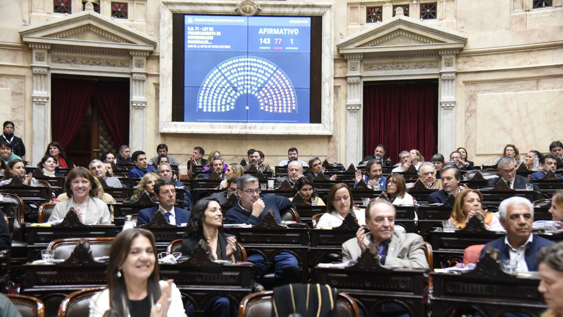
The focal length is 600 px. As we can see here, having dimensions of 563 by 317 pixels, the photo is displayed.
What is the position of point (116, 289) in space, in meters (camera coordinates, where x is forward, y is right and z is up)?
(2.82, -0.77, -0.61)

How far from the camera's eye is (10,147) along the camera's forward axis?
375 inches

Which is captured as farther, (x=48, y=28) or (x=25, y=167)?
(x=48, y=28)

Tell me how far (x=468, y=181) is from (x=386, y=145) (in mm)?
5187

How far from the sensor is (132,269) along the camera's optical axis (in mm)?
2809

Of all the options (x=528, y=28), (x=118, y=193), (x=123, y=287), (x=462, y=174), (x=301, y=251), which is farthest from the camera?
(x=528, y=28)

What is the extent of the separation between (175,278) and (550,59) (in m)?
9.53

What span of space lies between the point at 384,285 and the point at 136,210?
3428mm

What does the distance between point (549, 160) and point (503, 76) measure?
3493 mm

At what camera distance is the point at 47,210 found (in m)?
5.58

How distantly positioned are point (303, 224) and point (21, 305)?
2564 millimetres

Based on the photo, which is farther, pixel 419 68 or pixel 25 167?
pixel 419 68

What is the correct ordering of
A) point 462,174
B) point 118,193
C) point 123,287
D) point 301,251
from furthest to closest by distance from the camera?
point 462,174
point 118,193
point 301,251
point 123,287

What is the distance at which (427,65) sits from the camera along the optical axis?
12086mm

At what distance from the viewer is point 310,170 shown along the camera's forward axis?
9.18 m

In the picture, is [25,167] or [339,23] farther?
[339,23]

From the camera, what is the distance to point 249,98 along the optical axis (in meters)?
12.4

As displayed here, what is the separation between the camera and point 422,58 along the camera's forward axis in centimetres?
1208

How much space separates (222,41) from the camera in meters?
12.3

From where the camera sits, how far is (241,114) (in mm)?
12383

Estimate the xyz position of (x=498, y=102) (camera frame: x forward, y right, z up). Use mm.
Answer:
(11453, 4115, 1066)

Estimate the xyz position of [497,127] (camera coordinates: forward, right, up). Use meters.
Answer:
(11.43, 4.10, 0.59)

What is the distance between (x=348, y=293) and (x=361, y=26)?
9.86 metres
